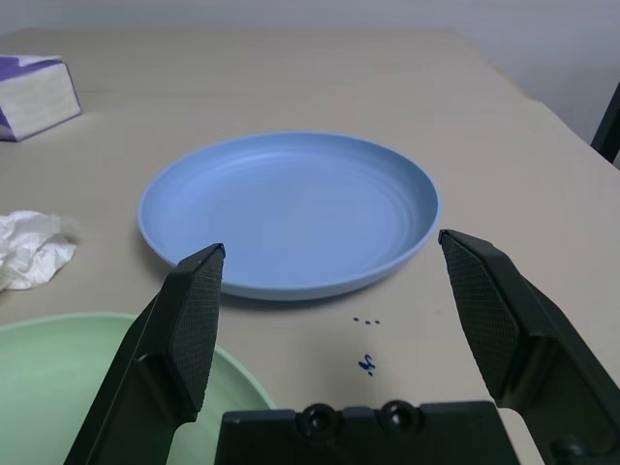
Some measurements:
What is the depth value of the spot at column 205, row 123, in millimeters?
417 millimeters.
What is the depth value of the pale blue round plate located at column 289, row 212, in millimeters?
264 millimeters.
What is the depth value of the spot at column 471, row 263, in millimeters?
101 millimeters.
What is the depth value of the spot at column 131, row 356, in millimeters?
78 millimeters.
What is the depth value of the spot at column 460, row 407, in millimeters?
60 millimeters.
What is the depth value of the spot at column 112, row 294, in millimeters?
205 millimeters.
